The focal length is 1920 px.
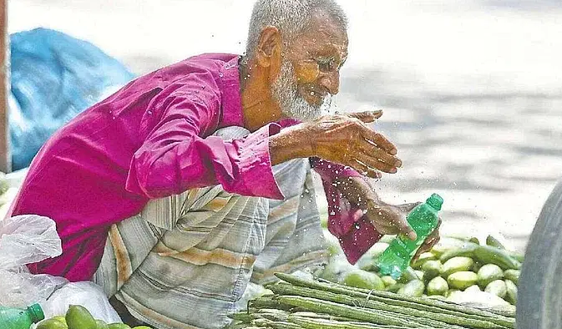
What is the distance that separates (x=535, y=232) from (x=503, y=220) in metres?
1.69

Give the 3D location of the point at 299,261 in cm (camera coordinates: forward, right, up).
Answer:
(714, 7, -36)

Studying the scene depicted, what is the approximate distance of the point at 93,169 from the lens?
6.55 metres

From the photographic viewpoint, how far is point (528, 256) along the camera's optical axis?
16.9 ft

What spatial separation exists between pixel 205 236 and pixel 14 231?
667 millimetres

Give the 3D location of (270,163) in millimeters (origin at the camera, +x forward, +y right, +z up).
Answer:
(6028, -34, 4)

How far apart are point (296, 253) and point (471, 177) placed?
30.3 inches

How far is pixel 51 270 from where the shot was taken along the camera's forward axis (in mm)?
6743

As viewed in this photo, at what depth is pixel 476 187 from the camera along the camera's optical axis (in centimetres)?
680

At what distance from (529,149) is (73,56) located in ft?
5.62

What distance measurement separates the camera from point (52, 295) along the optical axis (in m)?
6.63

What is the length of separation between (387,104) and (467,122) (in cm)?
28

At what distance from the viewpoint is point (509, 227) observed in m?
6.86

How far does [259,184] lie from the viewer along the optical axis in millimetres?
6040

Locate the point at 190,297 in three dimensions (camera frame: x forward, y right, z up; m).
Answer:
(6.84, -0.32, -0.47)

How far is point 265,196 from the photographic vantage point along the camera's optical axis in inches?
243

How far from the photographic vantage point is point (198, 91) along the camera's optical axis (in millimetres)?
6439

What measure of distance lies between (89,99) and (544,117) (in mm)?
1686
